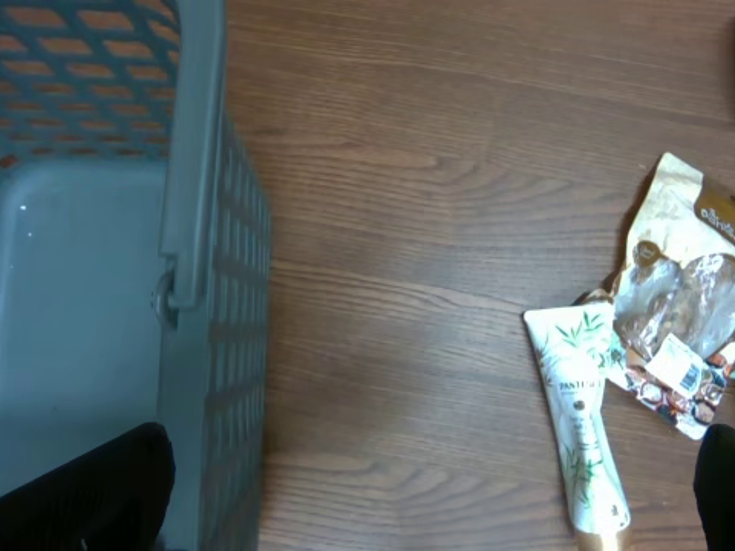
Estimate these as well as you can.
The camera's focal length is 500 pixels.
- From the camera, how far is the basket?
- 17.4 in.
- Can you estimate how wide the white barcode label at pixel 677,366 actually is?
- 1.8 in.
